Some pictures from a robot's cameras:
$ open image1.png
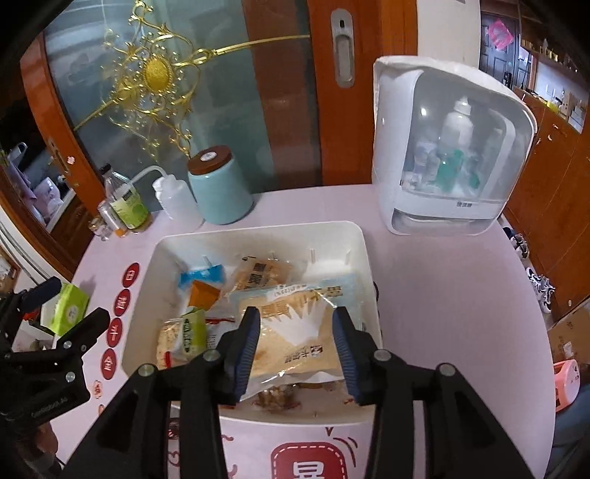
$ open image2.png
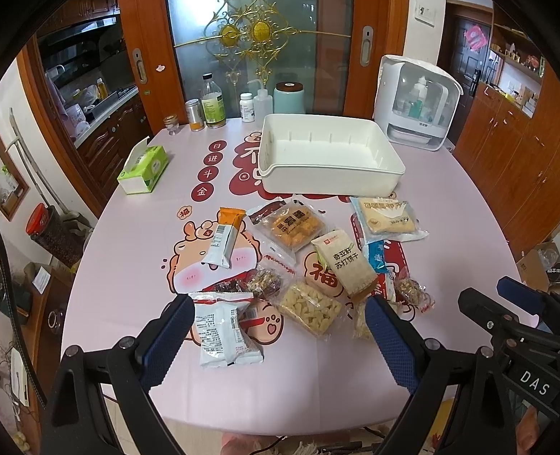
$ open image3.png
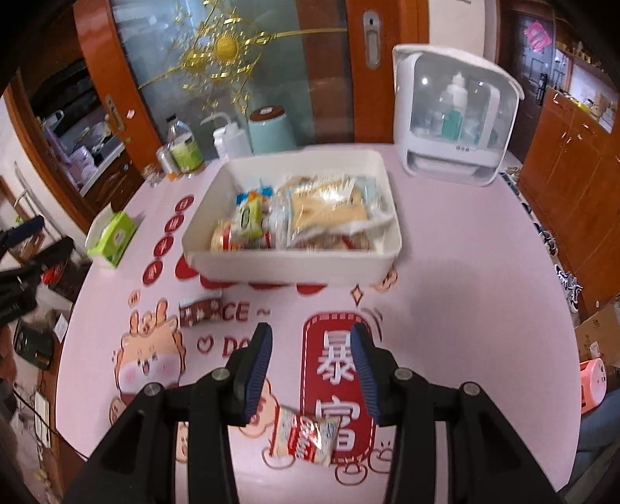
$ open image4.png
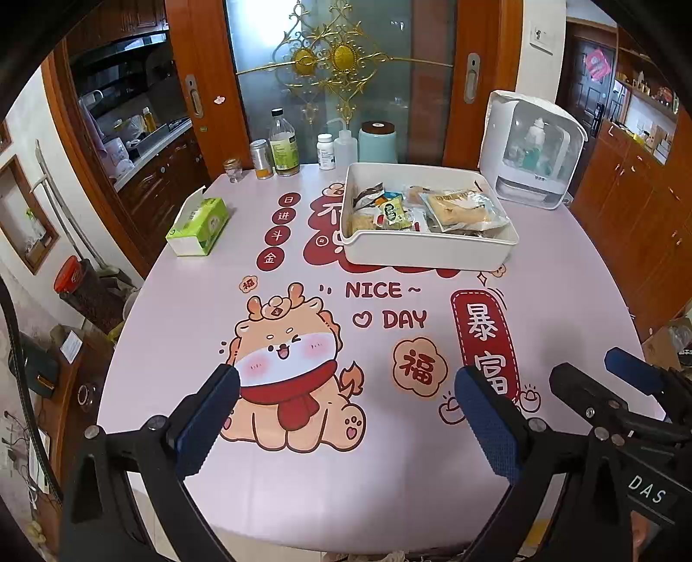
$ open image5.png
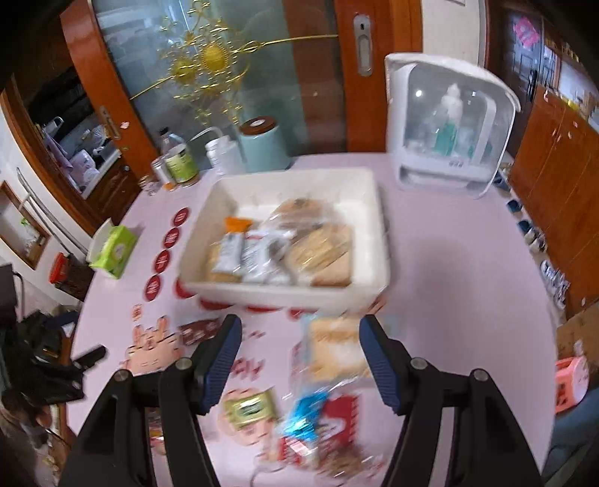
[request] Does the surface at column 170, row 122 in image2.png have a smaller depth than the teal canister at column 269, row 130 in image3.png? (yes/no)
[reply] No
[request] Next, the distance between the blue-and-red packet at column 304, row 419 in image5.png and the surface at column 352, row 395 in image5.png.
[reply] Approx. 74 mm
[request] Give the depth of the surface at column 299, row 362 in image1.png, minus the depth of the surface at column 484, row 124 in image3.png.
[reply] -117 mm
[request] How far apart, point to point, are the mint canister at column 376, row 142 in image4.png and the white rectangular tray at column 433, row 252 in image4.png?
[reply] Approx. 354 mm
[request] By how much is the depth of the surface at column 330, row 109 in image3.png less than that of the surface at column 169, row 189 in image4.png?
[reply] 794 mm
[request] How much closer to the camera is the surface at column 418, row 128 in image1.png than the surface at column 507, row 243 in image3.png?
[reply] 128 mm
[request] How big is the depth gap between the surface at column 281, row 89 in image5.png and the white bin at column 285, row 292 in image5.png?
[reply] Approx. 172 mm
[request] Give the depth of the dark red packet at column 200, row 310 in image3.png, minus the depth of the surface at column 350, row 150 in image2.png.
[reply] -258 mm
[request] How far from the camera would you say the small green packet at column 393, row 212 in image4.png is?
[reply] Approx. 465 mm
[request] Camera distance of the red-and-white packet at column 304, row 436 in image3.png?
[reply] Approx. 223 mm
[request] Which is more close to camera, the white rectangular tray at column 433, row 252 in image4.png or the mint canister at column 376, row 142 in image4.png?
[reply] The white rectangular tray
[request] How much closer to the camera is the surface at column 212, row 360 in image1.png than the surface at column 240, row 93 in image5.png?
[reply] 384 mm
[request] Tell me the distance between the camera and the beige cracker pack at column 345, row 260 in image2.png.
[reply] Approx. 345 mm
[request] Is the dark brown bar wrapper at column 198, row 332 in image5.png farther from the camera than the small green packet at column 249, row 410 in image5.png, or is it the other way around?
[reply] The dark brown bar wrapper
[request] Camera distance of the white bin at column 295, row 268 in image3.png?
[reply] Approx. 311 mm
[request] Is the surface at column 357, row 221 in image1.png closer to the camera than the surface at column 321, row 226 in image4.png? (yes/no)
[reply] Yes
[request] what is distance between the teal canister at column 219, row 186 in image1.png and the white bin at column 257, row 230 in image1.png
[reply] Approx. 136 mm
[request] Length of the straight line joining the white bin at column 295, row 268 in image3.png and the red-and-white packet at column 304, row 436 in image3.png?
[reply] Approx. 214 mm
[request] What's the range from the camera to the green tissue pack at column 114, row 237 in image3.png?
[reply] Approx. 424 mm
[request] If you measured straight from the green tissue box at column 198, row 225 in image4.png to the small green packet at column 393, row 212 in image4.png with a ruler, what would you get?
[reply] Approx. 389 mm
